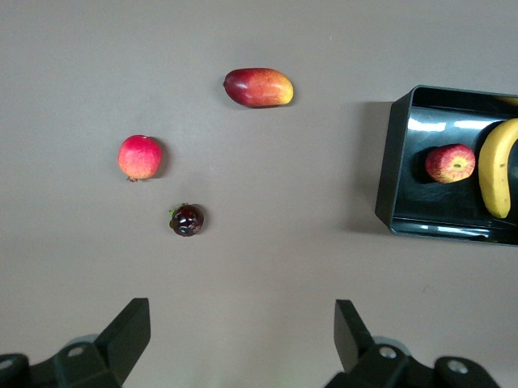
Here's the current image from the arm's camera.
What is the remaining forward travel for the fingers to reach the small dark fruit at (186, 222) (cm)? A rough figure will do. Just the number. 42
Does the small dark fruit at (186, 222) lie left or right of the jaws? left
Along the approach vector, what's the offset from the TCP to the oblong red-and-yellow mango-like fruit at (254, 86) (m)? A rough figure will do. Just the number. 0.39
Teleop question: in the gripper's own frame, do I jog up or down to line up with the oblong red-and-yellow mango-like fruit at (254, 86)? up
